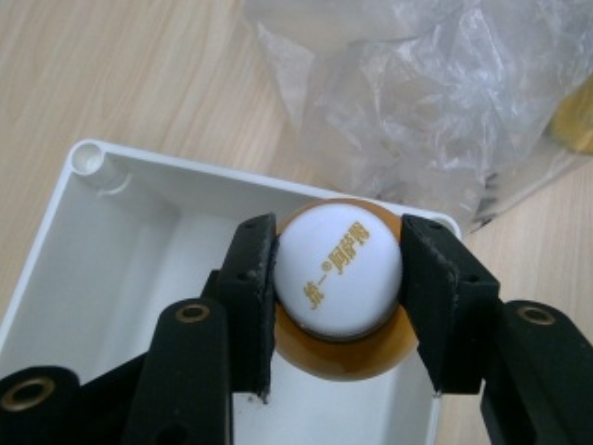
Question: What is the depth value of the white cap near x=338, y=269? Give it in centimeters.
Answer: Looking through the camera, the white cap near x=338, y=269 is about 9.3 centimeters away.

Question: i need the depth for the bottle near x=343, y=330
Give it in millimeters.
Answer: The bottle near x=343, y=330 sits 92 millimeters from the camera.

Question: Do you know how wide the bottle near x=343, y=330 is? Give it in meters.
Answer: The width of the bottle near x=343, y=330 is 0.028 meters.

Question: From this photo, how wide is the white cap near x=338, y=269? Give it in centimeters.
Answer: From the image, the width of the white cap near x=338, y=269 is estimated at 2.9 centimeters.

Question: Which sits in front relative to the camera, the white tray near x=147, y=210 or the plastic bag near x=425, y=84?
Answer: The nearer to the camera, of the white tray near x=147, y=210 and the plastic bag near x=425, y=84, is the plastic bag.

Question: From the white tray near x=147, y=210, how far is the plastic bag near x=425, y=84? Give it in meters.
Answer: Straight-line distance, the white tray near x=147, y=210 to the plastic bag near x=425, y=84: 0.179 meters.

